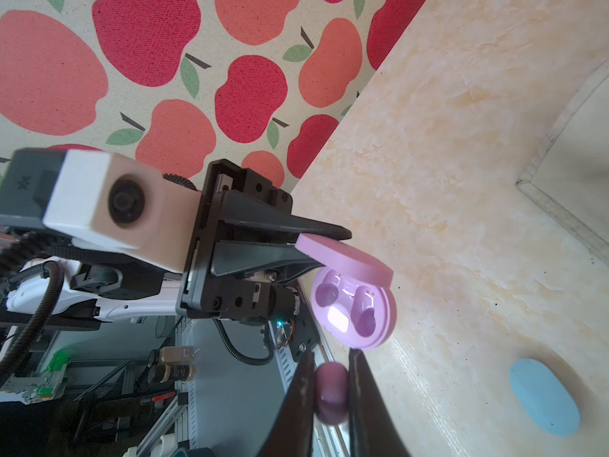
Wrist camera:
[INFO] straight-line distance the surface at (337, 430) to the lilac earbud at (331, 389): 39.9 cm
[INFO] further back: the surface at (337, 430) or the lilac earbud at (331, 389): the surface at (337, 430)
[INFO] deeper of the surface at (194, 433) and the surface at (476, 120): the surface at (194, 433)
[INFO] sensor-to-surface at (70, 125) distance: 51.5 cm
[INFO] the surface at (589, 286) camera depth: 23.3 cm
[INFO] the surface at (187, 416) depth estimate: 74.3 cm
[INFO] the surface at (283, 180) depth from viewpoint: 74.2 cm
